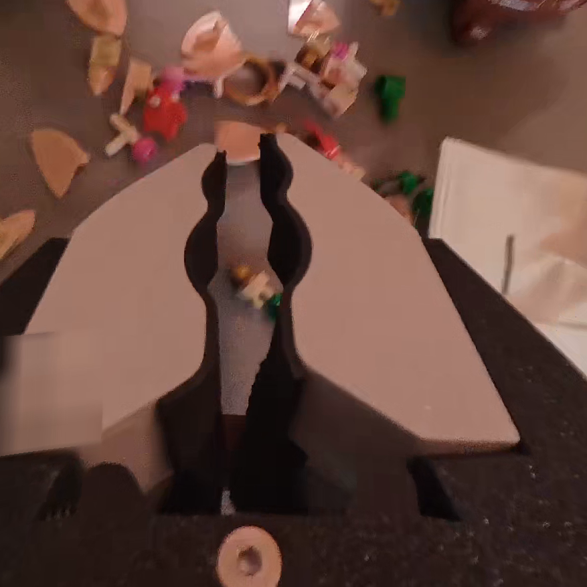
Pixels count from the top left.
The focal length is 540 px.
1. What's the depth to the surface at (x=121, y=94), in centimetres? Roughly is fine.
15
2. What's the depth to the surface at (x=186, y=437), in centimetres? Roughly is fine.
8
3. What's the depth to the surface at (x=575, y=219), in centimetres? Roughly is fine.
18
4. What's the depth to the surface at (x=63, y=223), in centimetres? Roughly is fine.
14
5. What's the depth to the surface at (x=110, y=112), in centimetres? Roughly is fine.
15
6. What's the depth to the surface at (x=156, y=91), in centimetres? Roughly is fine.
15
